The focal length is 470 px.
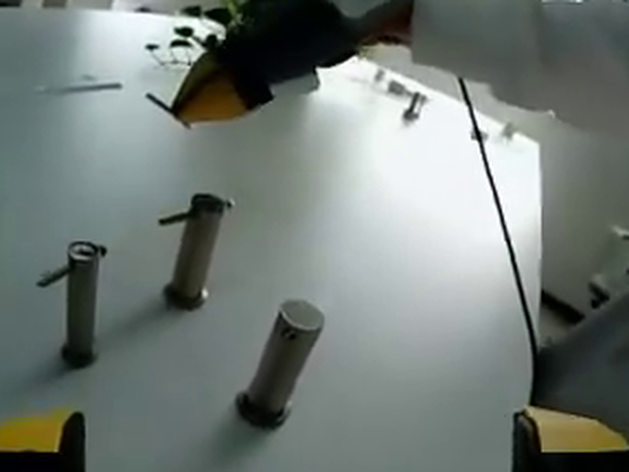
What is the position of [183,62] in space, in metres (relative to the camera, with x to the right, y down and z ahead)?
(-0.236, -0.313, 0.776)

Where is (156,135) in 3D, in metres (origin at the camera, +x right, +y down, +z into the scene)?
(-0.165, -0.105, 0.460)

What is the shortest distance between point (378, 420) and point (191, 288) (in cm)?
12.8

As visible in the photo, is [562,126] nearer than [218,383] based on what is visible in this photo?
No

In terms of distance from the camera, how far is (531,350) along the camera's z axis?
0.353 m

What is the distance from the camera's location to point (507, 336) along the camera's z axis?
0.360 metres

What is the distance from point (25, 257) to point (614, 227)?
252.5 cm

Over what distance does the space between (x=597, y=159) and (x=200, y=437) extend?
2.424 metres

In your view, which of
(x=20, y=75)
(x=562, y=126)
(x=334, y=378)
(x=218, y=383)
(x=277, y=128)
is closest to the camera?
(x=218, y=383)

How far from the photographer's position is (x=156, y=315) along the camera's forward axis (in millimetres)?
247

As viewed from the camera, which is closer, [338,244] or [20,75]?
[338,244]

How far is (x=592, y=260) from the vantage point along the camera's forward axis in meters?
2.163

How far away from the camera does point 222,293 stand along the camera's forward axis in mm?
284

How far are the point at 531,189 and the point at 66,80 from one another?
0.883 metres

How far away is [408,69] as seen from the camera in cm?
240.4

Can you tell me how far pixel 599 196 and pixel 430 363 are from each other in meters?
2.281

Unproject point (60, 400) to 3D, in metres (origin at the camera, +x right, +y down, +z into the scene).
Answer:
(-0.112, 0.075, 0.175)

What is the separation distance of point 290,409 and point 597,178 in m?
2.380

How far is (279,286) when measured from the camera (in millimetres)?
313

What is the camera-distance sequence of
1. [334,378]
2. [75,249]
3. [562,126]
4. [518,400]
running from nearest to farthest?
1. [75,249]
2. [334,378]
3. [518,400]
4. [562,126]

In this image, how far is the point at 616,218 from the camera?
2051 mm

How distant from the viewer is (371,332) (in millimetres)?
305

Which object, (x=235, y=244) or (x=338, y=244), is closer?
(x=235, y=244)
